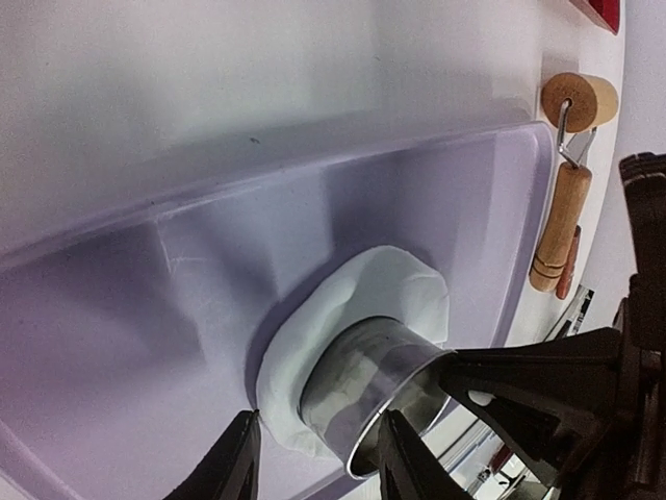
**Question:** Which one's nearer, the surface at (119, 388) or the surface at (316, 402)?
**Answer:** the surface at (119, 388)

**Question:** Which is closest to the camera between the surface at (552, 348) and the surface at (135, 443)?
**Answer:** the surface at (135, 443)

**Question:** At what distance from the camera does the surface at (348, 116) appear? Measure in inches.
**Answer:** around 4.2 inches

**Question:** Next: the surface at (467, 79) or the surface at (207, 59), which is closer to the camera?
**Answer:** the surface at (207, 59)

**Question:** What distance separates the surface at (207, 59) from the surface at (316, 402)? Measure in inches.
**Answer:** around 4.9 inches

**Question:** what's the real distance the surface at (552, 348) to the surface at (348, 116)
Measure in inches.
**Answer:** around 4.8 inches

